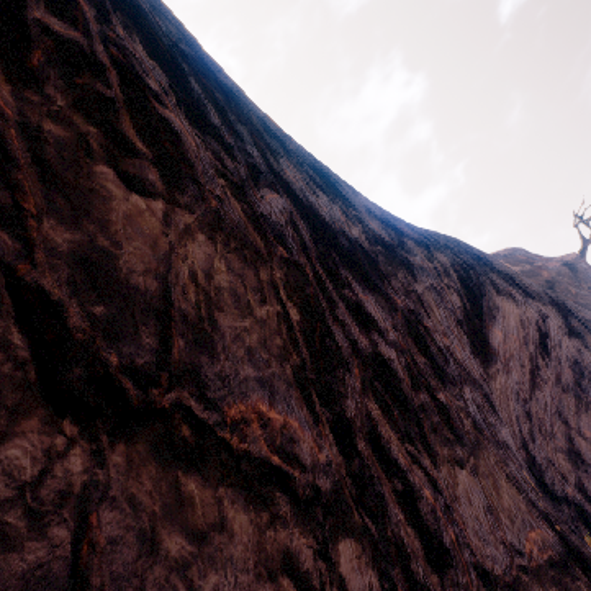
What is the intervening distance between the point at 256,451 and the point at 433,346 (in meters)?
3.35

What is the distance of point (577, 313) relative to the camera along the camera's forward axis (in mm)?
12502

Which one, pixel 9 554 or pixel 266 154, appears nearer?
pixel 9 554

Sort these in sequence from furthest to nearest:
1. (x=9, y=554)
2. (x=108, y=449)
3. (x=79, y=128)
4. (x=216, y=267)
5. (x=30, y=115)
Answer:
(x=216, y=267) > (x=79, y=128) > (x=30, y=115) > (x=108, y=449) > (x=9, y=554)

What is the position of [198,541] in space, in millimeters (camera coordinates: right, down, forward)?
(-254, 660, 1399)

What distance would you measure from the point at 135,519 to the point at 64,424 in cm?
28

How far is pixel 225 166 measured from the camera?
109 inches

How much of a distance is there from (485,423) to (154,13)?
4.34m

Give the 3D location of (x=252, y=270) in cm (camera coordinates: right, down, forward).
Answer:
(-19, -11, 247)

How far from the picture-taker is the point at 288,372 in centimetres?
232

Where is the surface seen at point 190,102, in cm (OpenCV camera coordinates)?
(-53, -99, 276)

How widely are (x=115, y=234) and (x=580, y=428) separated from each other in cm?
1036

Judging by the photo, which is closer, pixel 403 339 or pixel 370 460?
pixel 370 460

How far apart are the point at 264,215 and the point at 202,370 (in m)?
1.34

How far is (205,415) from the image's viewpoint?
1.66 meters

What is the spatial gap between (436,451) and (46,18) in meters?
3.15

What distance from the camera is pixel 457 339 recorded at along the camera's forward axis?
6.05 meters

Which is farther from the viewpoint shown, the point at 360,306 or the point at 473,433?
the point at 473,433

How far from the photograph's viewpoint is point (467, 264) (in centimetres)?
817

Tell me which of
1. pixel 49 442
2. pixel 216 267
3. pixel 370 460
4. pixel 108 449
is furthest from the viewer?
pixel 370 460

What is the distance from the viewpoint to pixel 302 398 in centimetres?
232

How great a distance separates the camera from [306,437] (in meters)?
2.18

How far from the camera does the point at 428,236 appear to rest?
27.2 ft
